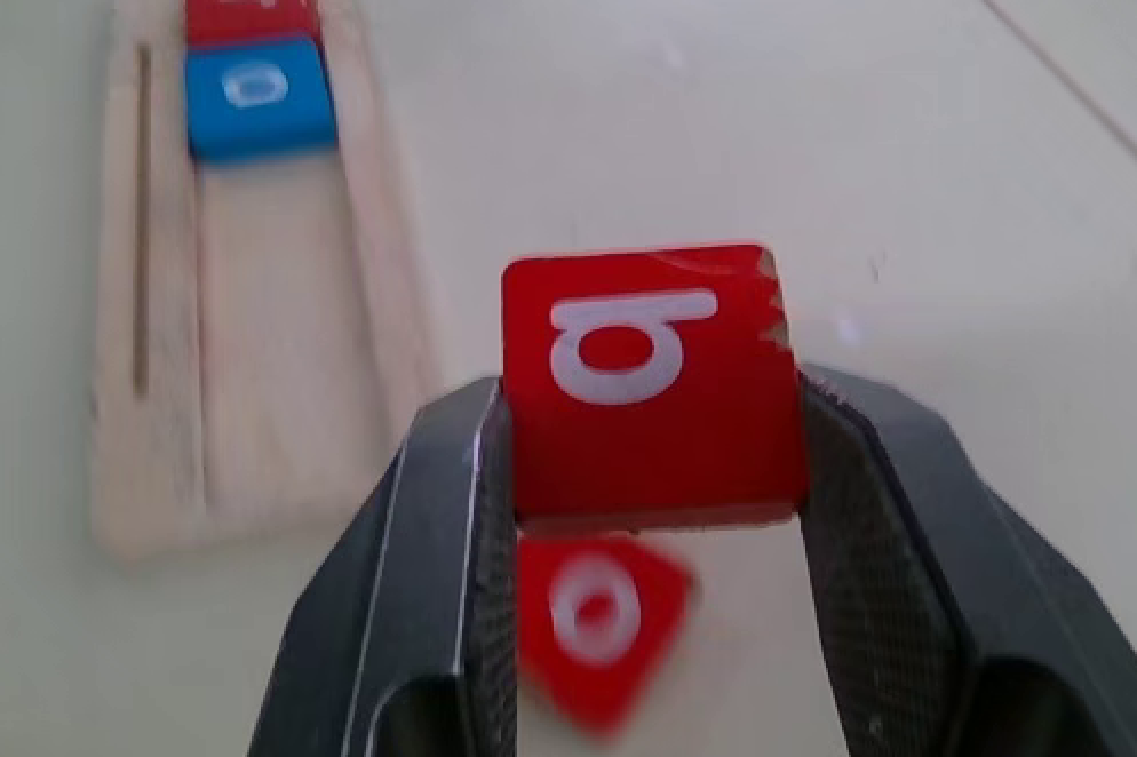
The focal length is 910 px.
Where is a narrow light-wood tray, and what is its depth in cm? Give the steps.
Pixel: (264, 355)
Edge pixels: (100, 271), (412, 248)
Apparent span = √((412 − 100)² + (271 − 248)²) = 313 px
Real span ≈ 6.4 cm
Distance from the camera = focal length × real span ÷ apparent span = 910 × 6.4 ÷ 313 = 18.6 cm
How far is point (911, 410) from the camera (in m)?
0.079
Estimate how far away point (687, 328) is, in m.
0.099
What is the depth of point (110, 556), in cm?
14.8
